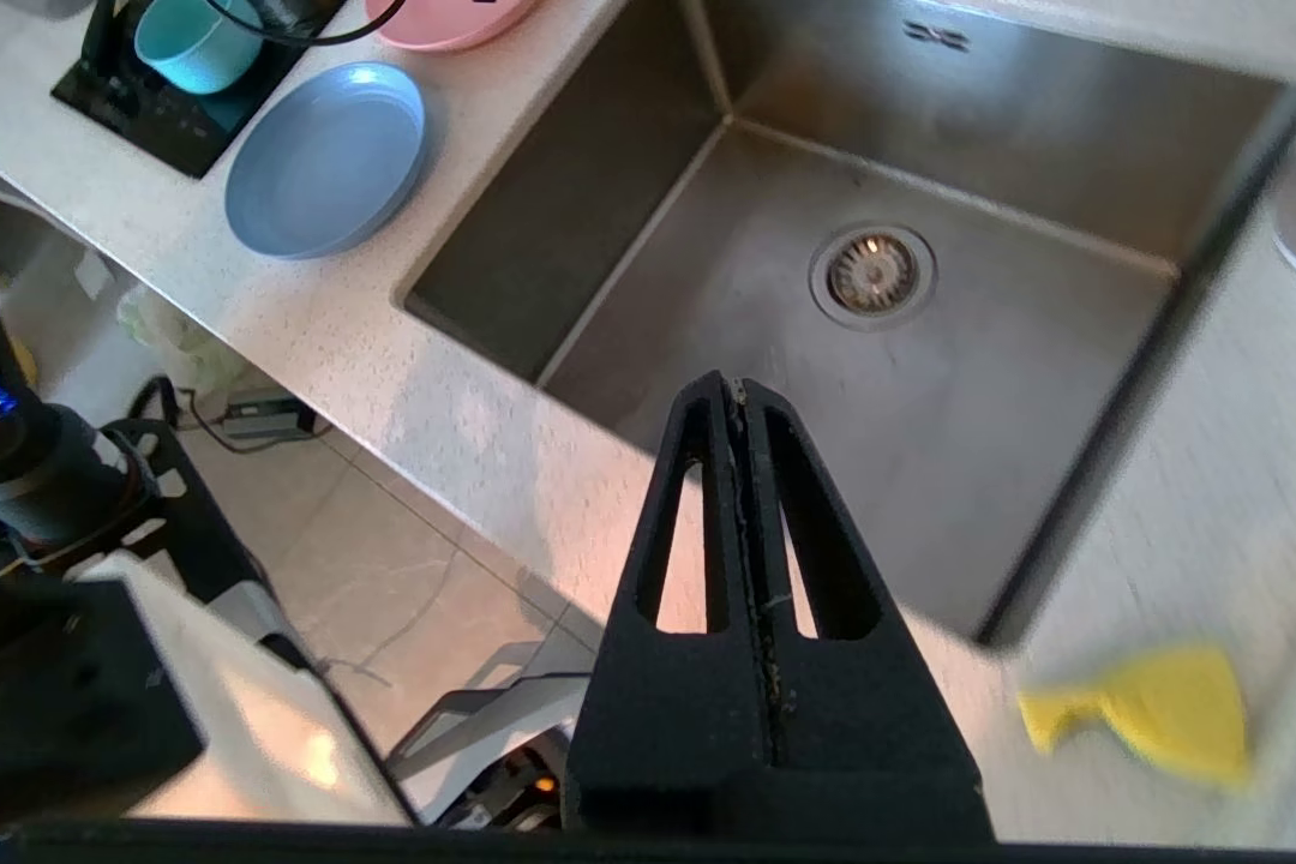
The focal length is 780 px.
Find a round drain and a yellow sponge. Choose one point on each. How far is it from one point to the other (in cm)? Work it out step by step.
Round drain: at (873, 268), depth ≈ 75.3 cm
Yellow sponge: at (1165, 700), depth ≈ 36.6 cm
Gap in the image plane ≈ 29.2 cm
Depth gap = 75.3 - 36.6 = 38.7 cm
Distance = √(gap in the image plane² + depth gap²) = √(29.2² + 38.7²) = 48.5 cm
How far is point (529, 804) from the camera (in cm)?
113.2
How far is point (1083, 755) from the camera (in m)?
0.385
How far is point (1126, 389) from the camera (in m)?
0.621
